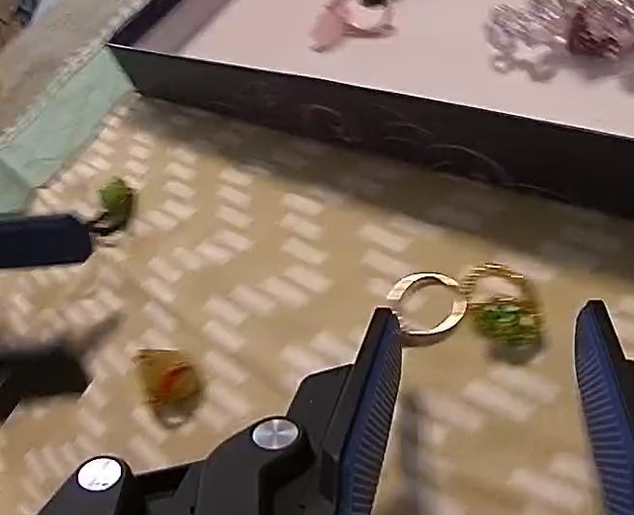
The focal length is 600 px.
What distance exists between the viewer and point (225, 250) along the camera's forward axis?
19.4cm

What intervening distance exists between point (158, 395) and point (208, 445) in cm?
2.0

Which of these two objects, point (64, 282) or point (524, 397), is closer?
point (524, 397)

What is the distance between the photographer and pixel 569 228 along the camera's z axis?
0.145 meters

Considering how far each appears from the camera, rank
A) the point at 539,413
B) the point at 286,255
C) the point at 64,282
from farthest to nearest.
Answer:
1. the point at 64,282
2. the point at 286,255
3. the point at 539,413

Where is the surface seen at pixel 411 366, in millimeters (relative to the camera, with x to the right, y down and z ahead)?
(22, 27, 143)

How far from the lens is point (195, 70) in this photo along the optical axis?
0.707 ft

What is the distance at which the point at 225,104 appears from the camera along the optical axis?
8.87 inches

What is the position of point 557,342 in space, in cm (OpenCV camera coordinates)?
(5.5, 2.1, 13.0)

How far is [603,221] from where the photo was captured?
14.1cm

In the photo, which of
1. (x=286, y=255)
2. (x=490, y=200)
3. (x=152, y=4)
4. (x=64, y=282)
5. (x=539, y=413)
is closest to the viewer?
(x=539, y=413)

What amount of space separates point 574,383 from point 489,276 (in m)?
0.037

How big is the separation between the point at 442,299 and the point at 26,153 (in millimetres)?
254

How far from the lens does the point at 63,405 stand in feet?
0.615

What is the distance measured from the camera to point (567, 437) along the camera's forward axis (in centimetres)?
11.7

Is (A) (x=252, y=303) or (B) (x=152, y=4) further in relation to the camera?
(B) (x=152, y=4)

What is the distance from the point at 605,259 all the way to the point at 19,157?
0.295 meters

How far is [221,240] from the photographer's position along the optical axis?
0.646 ft

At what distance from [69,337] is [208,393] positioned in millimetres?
72

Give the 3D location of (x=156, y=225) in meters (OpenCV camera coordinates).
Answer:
(-0.061, -0.010, 0.217)

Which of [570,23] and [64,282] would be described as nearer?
[570,23]

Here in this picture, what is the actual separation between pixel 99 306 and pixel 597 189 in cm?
16.9

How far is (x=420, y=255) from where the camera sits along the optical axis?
0.160m
